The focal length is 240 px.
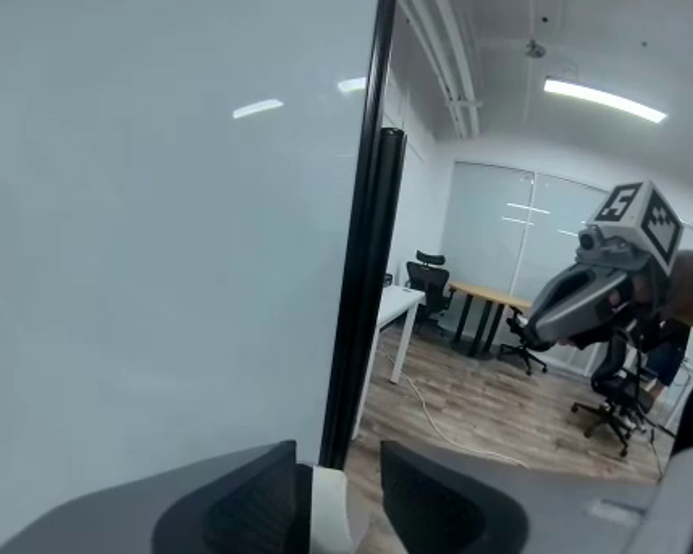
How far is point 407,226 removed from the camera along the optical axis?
2900 mm

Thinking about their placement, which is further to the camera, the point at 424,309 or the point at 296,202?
the point at 424,309

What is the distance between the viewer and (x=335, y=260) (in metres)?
0.143

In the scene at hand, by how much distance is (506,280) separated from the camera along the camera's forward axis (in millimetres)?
3023

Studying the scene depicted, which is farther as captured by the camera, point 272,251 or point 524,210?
point 524,210

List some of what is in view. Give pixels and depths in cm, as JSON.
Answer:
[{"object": "white eraser", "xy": [327, 512], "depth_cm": 8.9}]

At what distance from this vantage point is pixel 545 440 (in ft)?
4.235

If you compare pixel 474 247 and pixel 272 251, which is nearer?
pixel 272 251

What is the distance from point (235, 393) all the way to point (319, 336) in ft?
0.208

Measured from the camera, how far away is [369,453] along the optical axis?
114.5 cm

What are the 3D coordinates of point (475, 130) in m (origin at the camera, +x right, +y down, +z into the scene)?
(1.696, -2.001, 2.924)

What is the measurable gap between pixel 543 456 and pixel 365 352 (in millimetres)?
1997

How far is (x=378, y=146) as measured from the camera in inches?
6.07

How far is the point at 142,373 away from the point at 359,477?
1.349 meters

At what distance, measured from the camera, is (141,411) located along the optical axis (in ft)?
0.172

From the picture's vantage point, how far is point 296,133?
0.095m

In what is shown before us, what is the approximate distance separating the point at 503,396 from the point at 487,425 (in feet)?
1.838

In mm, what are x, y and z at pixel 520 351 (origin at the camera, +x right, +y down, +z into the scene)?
(2278, 876, 2705)
